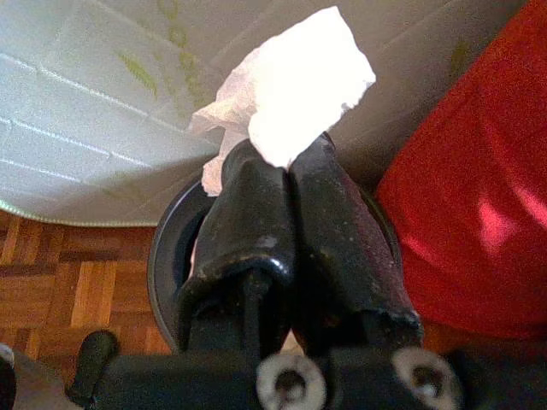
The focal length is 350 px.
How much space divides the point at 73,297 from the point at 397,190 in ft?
2.09

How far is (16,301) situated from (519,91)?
33.90 inches

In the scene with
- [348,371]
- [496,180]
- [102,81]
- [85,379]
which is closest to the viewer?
[348,371]

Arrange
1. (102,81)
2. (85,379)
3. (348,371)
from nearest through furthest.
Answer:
(348,371) → (102,81) → (85,379)

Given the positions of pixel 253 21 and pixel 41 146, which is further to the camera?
pixel 41 146

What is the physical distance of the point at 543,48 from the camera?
0.19 m

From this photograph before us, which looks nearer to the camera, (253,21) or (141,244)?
(253,21)

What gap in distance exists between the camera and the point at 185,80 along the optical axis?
323mm

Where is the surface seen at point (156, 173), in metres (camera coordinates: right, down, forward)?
(-0.171, -0.041, 0.506)

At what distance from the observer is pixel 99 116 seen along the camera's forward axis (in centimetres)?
36.7

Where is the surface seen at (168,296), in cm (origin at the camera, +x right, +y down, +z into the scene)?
(-12.4, 11.3, 40.9)

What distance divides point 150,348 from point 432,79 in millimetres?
617

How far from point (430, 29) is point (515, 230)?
0.609ft

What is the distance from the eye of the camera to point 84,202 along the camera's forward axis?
1.975 ft

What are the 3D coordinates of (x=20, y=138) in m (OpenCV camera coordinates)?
(-0.293, -0.073, 0.397)

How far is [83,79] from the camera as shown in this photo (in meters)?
0.31

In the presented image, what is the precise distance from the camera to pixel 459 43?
11.82 inches

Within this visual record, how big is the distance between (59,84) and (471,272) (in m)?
0.46

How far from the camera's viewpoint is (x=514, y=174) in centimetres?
24.8

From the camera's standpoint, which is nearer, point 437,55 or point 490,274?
point 437,55

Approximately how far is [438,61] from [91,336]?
0.69 m

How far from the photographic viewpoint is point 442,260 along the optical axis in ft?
1.28

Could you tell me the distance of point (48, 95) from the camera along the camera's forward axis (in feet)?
1.08
